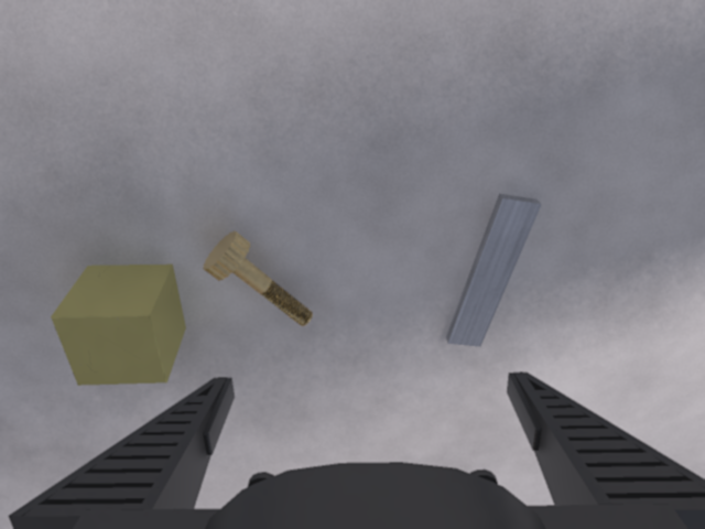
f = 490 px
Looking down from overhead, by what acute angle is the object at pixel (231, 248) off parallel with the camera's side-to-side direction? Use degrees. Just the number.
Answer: 48
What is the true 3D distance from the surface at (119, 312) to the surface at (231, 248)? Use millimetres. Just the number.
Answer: 45
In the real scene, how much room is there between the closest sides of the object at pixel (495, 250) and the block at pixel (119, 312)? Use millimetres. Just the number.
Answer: 119
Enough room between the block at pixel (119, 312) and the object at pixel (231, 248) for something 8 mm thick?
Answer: yes
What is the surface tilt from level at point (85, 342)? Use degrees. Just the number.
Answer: 0
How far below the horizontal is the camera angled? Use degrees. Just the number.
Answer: 57
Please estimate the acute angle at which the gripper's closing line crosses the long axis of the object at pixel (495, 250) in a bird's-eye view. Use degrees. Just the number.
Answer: 77
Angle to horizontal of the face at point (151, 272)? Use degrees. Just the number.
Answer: 90
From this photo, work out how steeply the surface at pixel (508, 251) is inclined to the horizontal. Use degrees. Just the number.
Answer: 0
